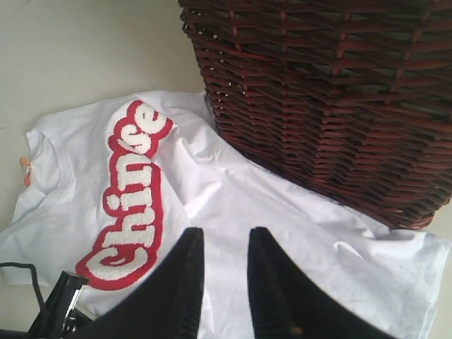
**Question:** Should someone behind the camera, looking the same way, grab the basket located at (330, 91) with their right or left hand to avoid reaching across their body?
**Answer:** right

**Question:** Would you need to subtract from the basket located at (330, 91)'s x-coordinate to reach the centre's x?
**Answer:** yes

